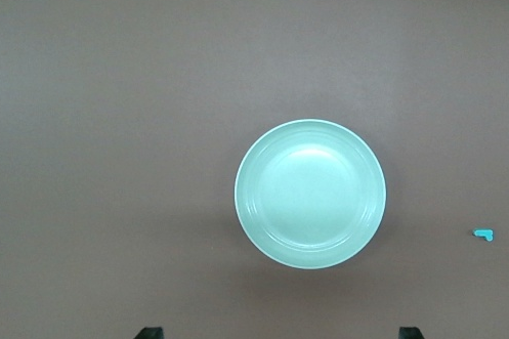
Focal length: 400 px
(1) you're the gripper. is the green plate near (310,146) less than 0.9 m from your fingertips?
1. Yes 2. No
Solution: 1. Yes
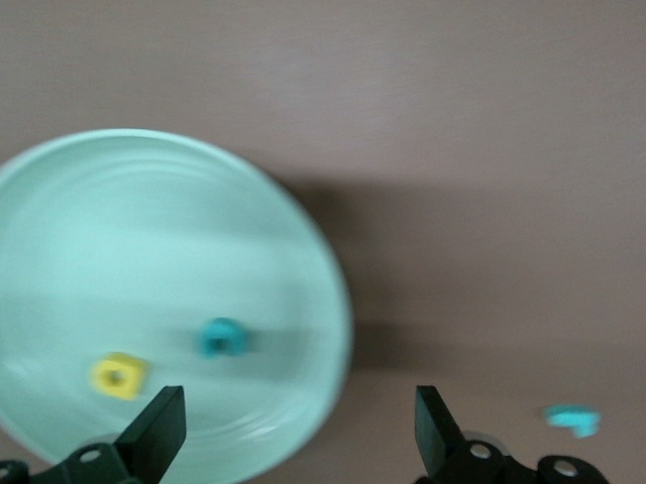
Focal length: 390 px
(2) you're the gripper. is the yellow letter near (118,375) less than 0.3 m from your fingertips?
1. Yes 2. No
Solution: 1. Yes
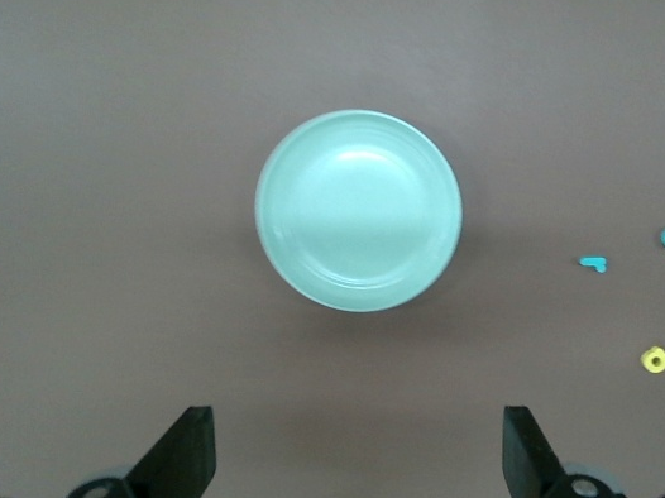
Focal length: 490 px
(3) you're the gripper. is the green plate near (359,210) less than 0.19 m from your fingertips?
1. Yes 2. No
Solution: 2. No
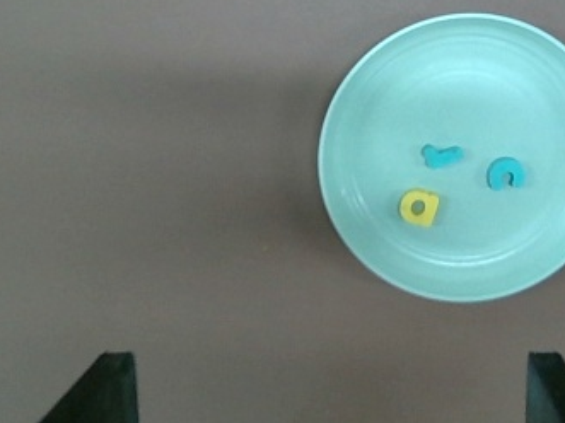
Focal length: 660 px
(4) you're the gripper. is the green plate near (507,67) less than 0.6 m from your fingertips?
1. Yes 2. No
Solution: 1. Yes
